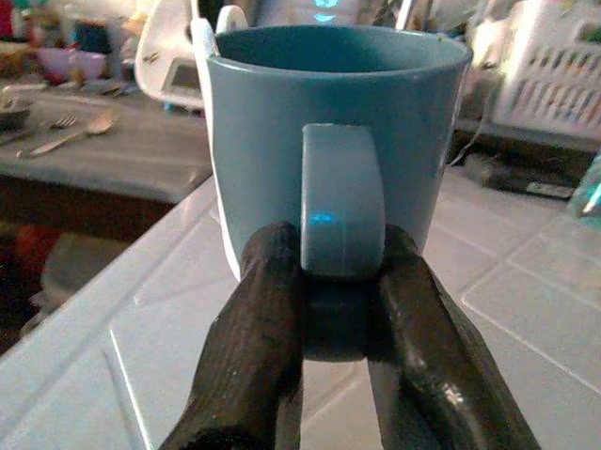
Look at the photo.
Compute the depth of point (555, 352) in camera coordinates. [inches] 9.1 inches or so.
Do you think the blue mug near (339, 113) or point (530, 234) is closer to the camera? The blue mug near (339, 113) is nearer the lens.
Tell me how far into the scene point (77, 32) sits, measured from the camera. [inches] 37.6 inches from the camera.
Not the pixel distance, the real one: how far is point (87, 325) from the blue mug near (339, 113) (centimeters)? approx 17.3 centimeters
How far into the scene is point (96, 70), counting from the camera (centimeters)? Looks like 88.1 centimeters.
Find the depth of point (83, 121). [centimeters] Depth: 57.2 centimeters.
